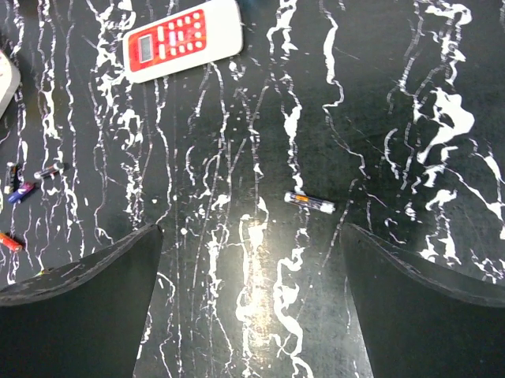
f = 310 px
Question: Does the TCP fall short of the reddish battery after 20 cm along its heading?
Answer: no

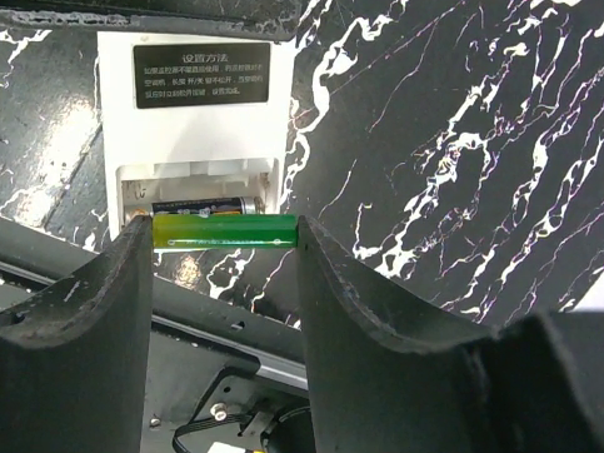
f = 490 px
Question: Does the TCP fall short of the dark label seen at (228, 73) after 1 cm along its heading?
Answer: yes

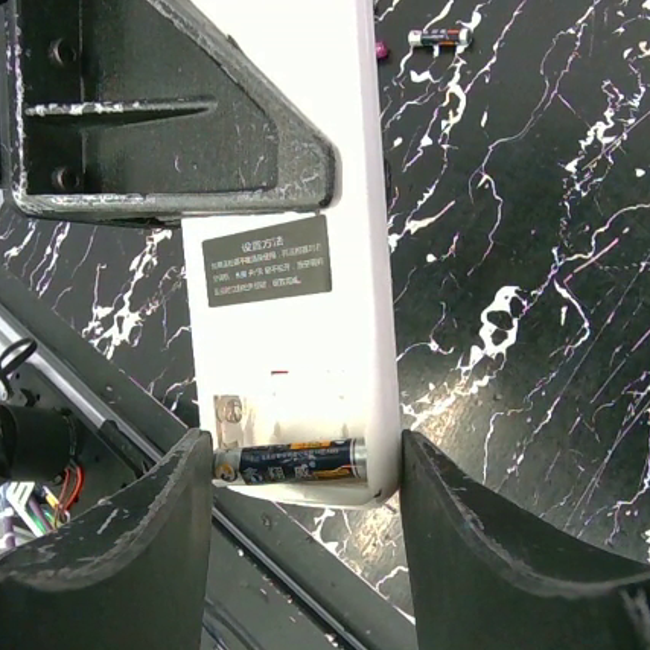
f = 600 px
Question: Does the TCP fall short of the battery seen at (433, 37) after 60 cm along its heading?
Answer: no

